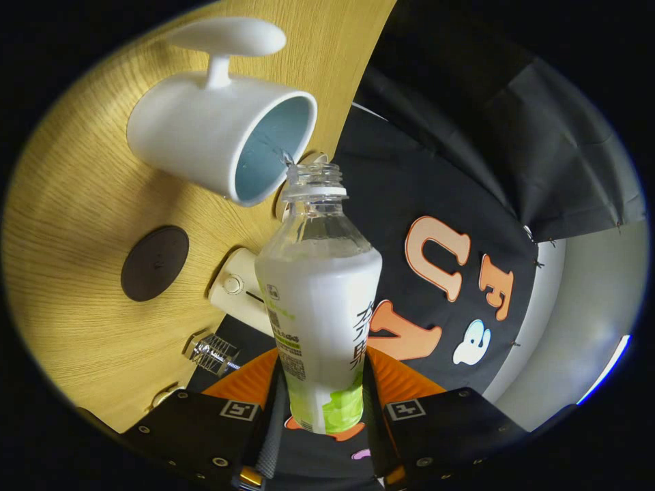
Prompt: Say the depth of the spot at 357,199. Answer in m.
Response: Approximately 0.706 m

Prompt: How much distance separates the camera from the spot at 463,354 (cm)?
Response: Approximately 65.6 cm

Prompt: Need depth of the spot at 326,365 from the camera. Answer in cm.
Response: Approximately 9.2 cm

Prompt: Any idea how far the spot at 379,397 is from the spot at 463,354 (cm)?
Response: Approximately 87.4 cm

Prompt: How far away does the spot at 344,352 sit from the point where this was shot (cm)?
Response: Approximately 9.2 cm

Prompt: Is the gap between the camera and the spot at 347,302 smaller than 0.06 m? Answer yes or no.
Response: No

